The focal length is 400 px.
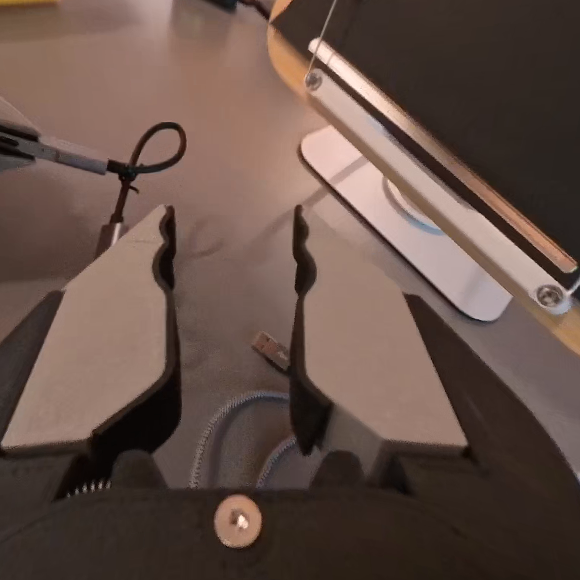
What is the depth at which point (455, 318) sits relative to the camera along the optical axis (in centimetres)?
33.8

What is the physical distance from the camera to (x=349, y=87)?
0.874 feet

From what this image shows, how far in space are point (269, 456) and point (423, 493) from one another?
175 mm

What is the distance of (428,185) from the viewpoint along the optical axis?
0.814 feet

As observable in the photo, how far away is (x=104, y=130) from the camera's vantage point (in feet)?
0.940

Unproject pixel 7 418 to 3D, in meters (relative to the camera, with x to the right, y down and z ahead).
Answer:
(-0.047, 0.021, 0.062)

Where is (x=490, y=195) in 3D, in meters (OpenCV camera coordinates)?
(0.117, -0.059, 0.252)

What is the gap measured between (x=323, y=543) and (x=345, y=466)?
1.3cm

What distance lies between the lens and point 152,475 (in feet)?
0.193

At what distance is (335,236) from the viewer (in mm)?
116

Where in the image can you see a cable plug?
(268, 344)

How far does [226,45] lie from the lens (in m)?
0.411

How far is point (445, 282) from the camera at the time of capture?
0.350 m

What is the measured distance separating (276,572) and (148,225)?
3.57 inches
